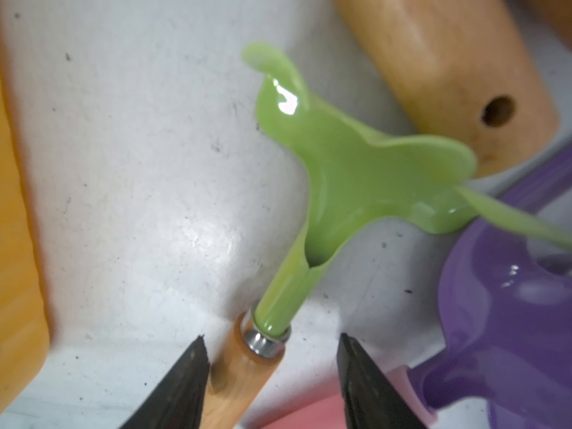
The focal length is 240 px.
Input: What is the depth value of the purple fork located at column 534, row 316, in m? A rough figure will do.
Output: It's roughly 0.08 metres from the lens.
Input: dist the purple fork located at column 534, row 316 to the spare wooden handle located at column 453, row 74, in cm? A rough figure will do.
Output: Approximately 8 centimetres.
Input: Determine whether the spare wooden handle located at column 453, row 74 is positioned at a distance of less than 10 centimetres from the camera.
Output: Yes
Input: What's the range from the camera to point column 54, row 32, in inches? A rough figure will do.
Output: Roughly 3 inches from the viewpoint.
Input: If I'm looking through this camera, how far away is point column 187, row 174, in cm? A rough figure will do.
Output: Its depth is about 8 centimetres.
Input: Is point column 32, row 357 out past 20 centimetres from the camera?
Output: No
